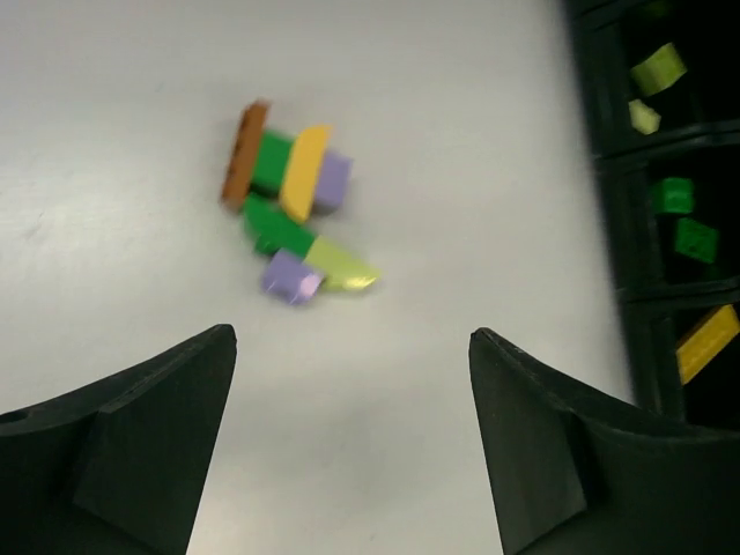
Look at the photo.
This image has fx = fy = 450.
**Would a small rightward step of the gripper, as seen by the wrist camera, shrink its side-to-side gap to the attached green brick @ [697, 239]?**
Yes.

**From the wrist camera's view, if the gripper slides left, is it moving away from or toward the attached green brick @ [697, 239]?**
Away from.

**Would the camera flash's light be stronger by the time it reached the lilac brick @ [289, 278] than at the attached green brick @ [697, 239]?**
Yes.

